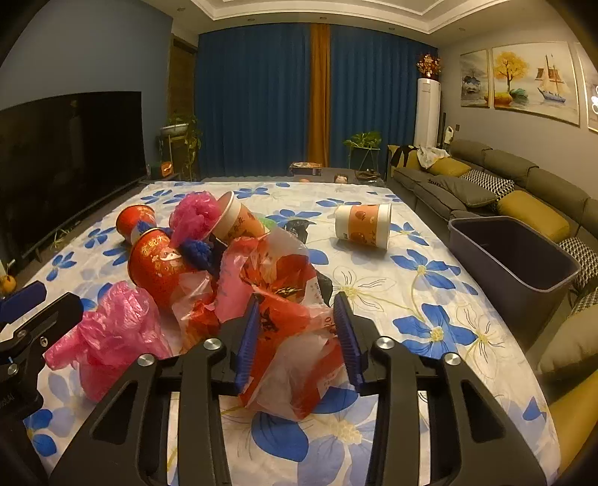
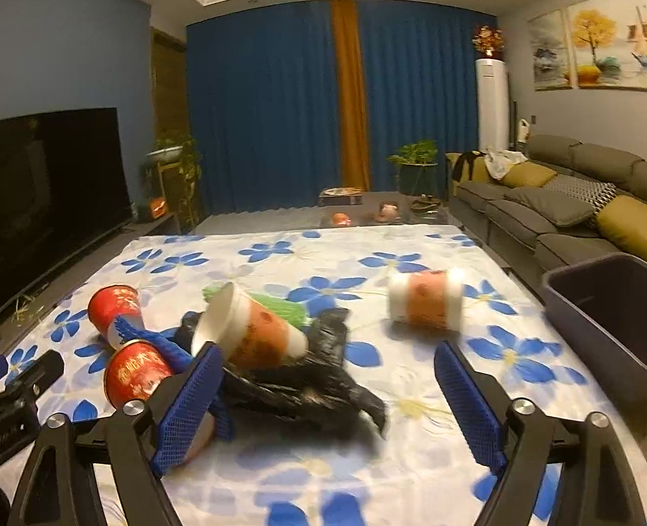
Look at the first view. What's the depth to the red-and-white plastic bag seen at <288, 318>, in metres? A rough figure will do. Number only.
0.1
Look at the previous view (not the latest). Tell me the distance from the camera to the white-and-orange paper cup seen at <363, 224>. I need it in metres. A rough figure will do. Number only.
0.3
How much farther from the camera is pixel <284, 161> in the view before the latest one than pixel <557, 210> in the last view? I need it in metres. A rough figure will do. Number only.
1.9
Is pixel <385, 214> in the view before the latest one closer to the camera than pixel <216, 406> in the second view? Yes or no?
no
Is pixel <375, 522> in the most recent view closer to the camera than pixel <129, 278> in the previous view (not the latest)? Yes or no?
yes
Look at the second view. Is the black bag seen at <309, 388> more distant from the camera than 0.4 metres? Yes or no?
no
